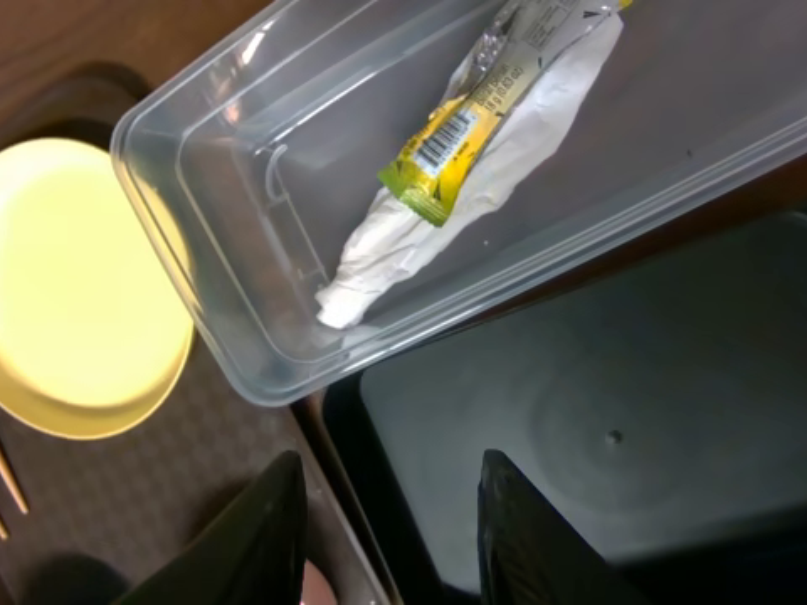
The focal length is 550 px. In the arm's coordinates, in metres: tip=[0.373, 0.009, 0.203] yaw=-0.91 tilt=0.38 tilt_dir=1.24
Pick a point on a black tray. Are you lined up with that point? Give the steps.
Black tray: at (698, 394)
Where the gripper would land: (469, 320)
Error right in the image ≈ 0.118 m
Error up in the image ≈ -0.034 m
Image right, in the arm's axes = (cos(yaw), sin(yaw)) = (cos(-0.91), sin(-0.91)) = (0.614, -0.790)
Image up, in the arm's axes = (-sin(yaw), cos(yaw)) = (0.790, 0.614)
Move = error right × image right + error up × image up = 0.118 × (0.614, -0.790) + (-0.034) × (0.790, 0.614) = (0.046, -0.114) m
New position = tip + move = (0.373, 0.009) + (0.046, -0.114) = (0.419, -0.105) m
Length of the move = √(0.046² + (-0.114)²) = 0.123 m
Lined up (within 0.02 m)? 0.123 ≥ 0.02, so no
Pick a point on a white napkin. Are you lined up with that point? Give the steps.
White napkin: at (395, 242)
Where the gripper would land: (469, 320)
Error right in the image ≈ -0.037 m
Error up in the image ≈ 0.042 m
Image right, in the arm's axes = (cos(yaw), sin(yaw)) = (cos(-0.91), sin(-0.91)) = (0.614, -0.790)
Image up, in the arm's axes = (-sin(yaw), cos(yaw)) = (0.790, 0.614)
Move = error right × image right + error up × image up = -0.037 × (0.614, -0.790) + 0.042 × (0.790, 0.614) = (0.010, 0.055) m
New position = tip + move = (0.373, 0.009) + (0.010, 0.055) = (0.383, 0.064) m
Length of the move = √(0.010² + 0.055²) = 0.056 m
Lined up (within 0.02 m)? 0.056 ≥ 0.02, so no
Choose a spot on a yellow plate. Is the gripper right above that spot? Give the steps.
Yellow plate: at (66, 316)
Where the gripper would land: (469, 320)
Error right in the image ≈ -0.260 m
Error up in the image ≈ -0.007 m
Image right, in the arm's axes = (cos(yaw), sin(yaw)) = (cos(-0.91), sin(-0.91)) = (0.614, -0.790)
Image up, in the arm's axes = (-sin(yaw), cos(yaw)) = (0.790, 0.614)
Move = error right × image right + error up × image up = -0.260 × (0.614, -0.790) + (-0.007) × (0.790, 0.614) = (-0.165, 0.201) m
New position = tip + move = (0.373, 0.009) + (-0.165, 0.201) = (0.208, 0.210) m
Length of the move = √((-0.165)² + 0.201²) = 0.260 m
Lined up (within 0.02 m)? 0.260 ≥ 0.02, so no
